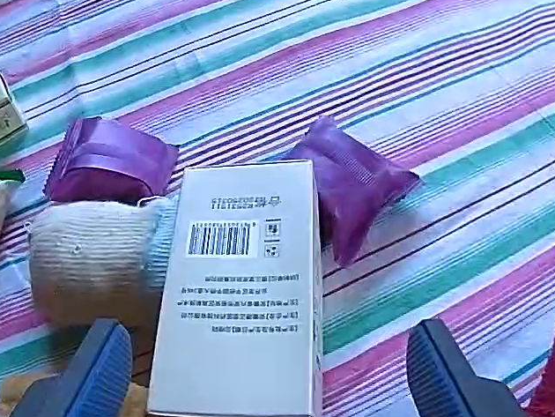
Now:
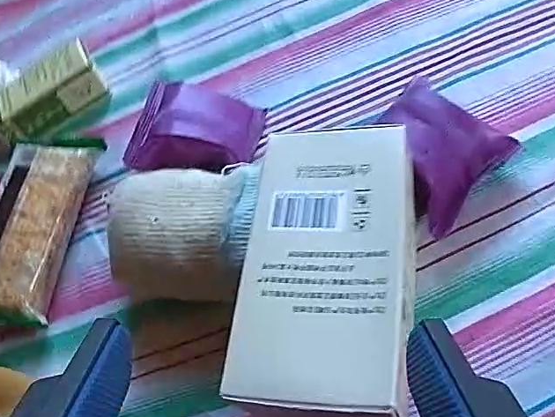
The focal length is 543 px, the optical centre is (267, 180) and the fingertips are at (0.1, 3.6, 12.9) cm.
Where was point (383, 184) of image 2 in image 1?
[292, 215]
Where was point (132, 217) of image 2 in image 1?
[54, 246]
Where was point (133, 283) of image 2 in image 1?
[54, 310]
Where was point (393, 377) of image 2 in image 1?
[309, 390]
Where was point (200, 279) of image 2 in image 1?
[120, 304]
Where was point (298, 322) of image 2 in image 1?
[217, 340]
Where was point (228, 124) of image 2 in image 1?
[143, 159]
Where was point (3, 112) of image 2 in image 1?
out of view
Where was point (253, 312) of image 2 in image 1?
[174, 333]
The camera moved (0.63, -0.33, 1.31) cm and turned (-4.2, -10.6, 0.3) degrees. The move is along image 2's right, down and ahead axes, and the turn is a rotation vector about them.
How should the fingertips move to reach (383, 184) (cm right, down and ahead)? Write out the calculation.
In image 1: (292, 215)
Lens distortion: too large to triangulate
Estimated depth: about 16.9 cm
Right of the camera = (x - centre x) * depth / focal length = (383 - 267) * 16.9 / 543 = 3.6 cm
Down from the camera = (y - centre y) * depth / focal length = (184 - 180) * 16.9 / 543 = 0.1 cm
From the fingertips = (right, down, depth) - fingertips = (3.6, 0.1, 16.9) - (0.1, 3.6, 12.9) = (3.5, -3.5, 4.0) cm
Between the fingers? no
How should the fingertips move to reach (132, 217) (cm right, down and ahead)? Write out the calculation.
In image 1: (54, 246)
Lens distortion: too large to triangulate
Estimated depth: about 20.4 cm
Right of the camera = (x - centre x) * depth / focal length = (132 - 267) * 20.4 / 543 = -5.1 cm
Down from the camera = (y - centre y) * depth / focal length = (217 - 180) * 20.4 / 543 = 1.4 cm
From the fingertips = (right, down, depth) - fingertips = (-5.1, 1.4, 20.4) - (0.1, 3.6, 12.9) = (-5.2, -2.2, 7.5) cm
Between the fingers? no
